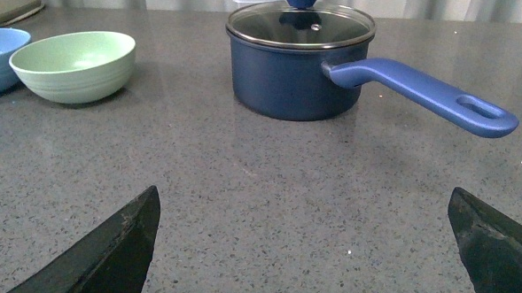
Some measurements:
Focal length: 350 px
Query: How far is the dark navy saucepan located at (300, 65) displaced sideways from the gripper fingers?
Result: 0.9 in right.
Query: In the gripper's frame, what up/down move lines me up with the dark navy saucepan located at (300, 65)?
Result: The gripper should go 2.4 in down.
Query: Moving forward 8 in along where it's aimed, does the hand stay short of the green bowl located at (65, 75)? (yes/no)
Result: yes
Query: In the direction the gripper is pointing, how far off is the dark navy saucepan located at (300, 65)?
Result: Approximately 10.1 in.
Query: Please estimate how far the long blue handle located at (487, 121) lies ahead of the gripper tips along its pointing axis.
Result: About 4.2 in.
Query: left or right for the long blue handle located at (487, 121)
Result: Hmm, right.
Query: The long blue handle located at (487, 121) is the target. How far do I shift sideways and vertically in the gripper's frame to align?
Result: Move 4.9 in right and 1.5 in down.
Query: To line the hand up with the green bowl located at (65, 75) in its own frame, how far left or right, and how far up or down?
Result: Move 8.8 in left and 3.0 in down.
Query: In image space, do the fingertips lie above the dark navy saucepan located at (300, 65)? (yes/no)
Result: No.
